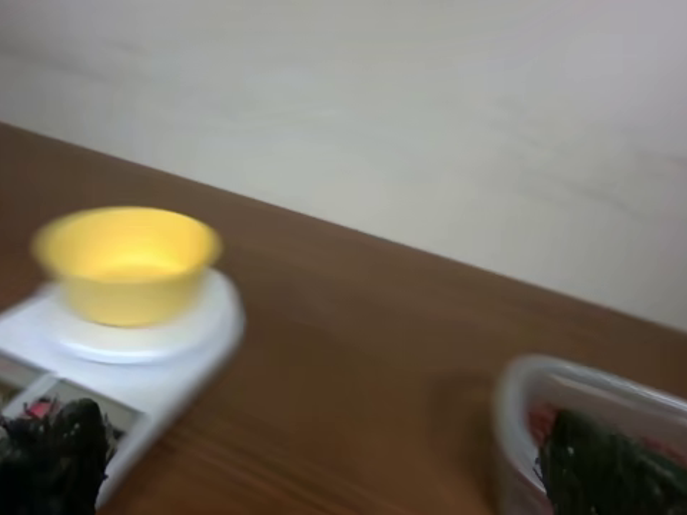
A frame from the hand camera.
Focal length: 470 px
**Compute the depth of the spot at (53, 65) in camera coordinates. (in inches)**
27.8in

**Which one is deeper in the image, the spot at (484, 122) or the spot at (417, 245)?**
the spot at (417, 245)

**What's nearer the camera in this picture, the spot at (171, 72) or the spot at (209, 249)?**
the spot at (209, 249)

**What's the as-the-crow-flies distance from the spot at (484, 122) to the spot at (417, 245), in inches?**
7.1in

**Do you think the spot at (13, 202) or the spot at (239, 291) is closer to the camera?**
the spot at (239, 291)

